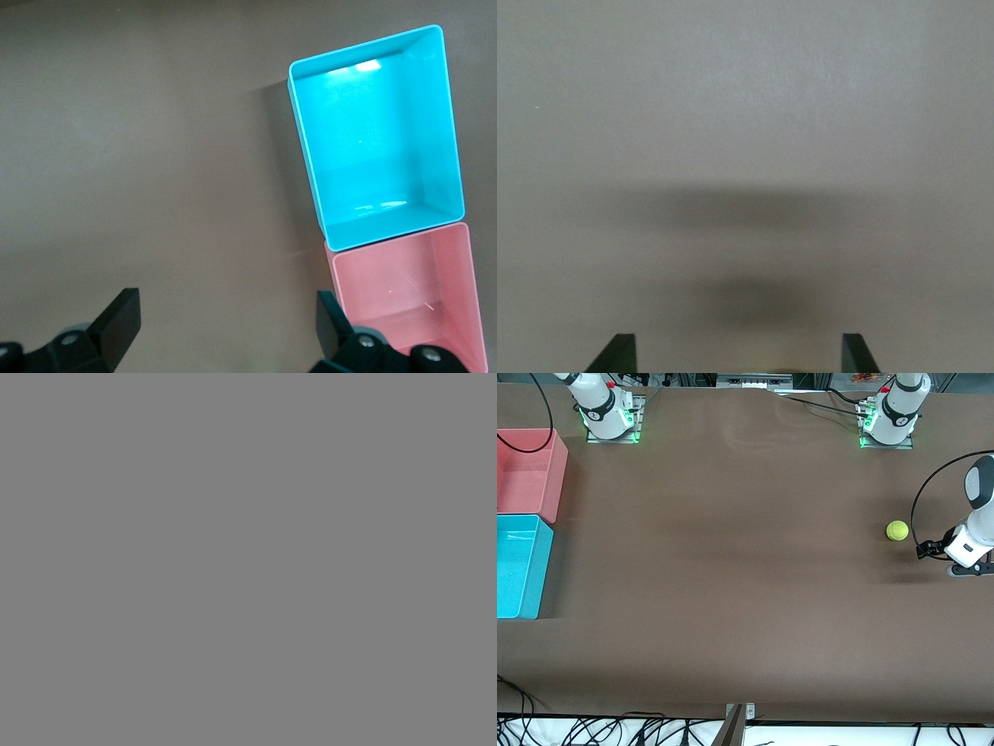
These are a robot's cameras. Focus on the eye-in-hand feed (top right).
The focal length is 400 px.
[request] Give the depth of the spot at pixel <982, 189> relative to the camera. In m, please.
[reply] Roughly 0.273 m from the viewpoint.
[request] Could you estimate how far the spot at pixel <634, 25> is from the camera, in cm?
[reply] About 26.8 cm.
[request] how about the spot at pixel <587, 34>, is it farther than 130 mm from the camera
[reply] yes
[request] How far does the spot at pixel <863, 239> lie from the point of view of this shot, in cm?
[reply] Its depth is about 28.3 cm.
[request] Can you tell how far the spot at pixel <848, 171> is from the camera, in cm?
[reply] Roughly 27.6 cm from the viewpoint.
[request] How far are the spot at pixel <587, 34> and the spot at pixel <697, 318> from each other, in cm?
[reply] Roughly 21.3 cm.
